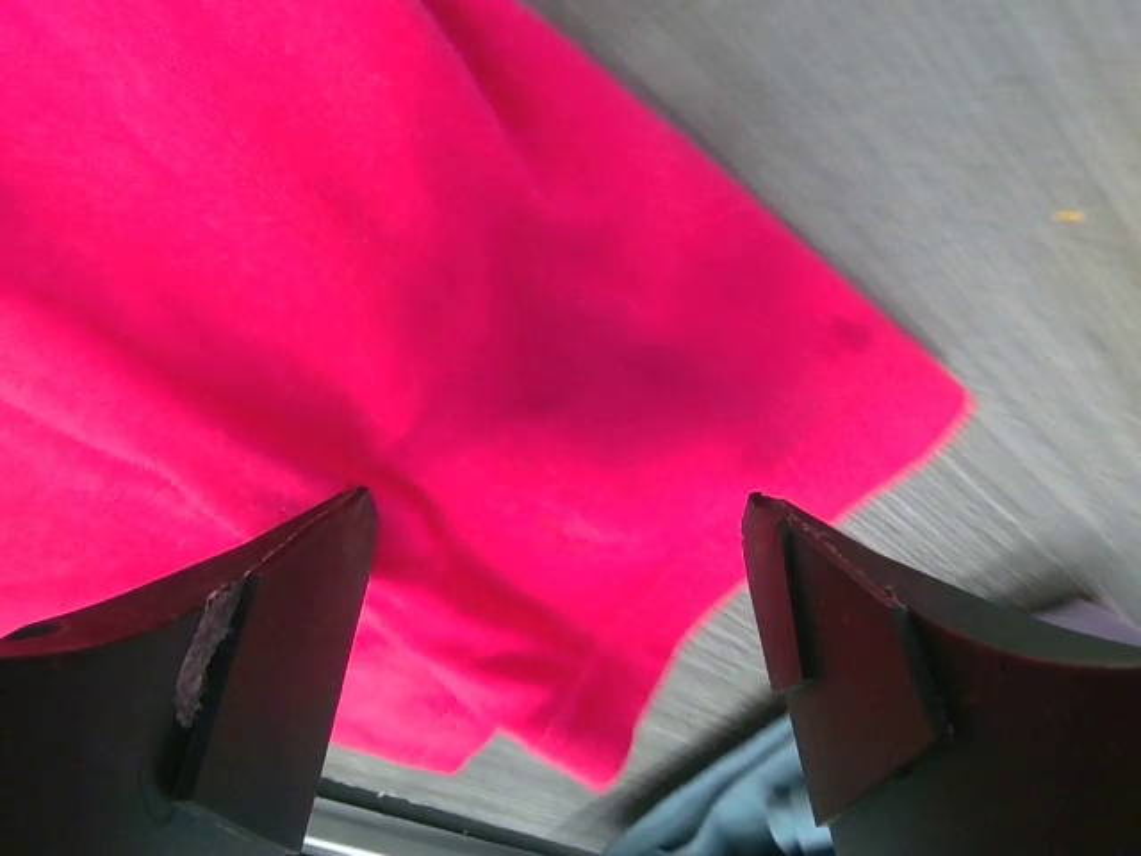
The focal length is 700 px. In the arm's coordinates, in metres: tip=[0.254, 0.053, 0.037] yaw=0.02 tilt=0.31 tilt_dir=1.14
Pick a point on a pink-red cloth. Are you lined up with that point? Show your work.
Pink-red cloth: pixel (330, 245)
Spot straight below the gripper: (551, 466)
Error right in the picture ≈ -0.040 m
Error up in the picture ≈ 0.054 m
Picture right, in the arm's axes = (cos(yaw), sin(yaw)) = (cos(0.02), sin(0.02)) = (1.000, 0.020)
Picture up, in the arm's axes = (-sin(yaw), cos(yaw)) = (-0.020, 1.000)
Move = error right * picture right + error up * picture up = -0.040 * (1.000, 0.020) + 0.054 * (-0.020, 1.000) = (-0.041, 0.053) m
Goal = tip + move = (0.254, 0.053) + (-0.041, 0.053) = (0.213, 0.106) m
Distance to move = sqrt((-0.041)^2 + 0.053^2) = 0.067 m
Lined up (within 0.02 m)? 0.067 >= 0.02, so no
